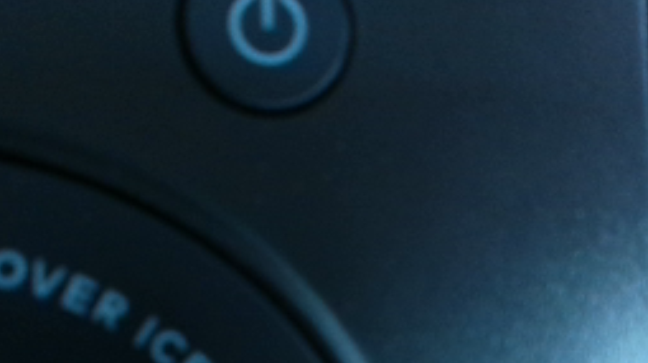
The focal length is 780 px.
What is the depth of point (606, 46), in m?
0.060
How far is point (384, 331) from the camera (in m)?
0.055
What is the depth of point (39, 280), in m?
0.050
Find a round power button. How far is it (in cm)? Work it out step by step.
Pixel: (265, 29)
Endpoints: (186, 38), (349, 38)
Span in pixels = 349 - 186 = 163 px
Actual span ≈ 1.2 cm
Depth = focal length × actual span / span in pixels = 780 × 1.2 / 163 = 5.7 cm
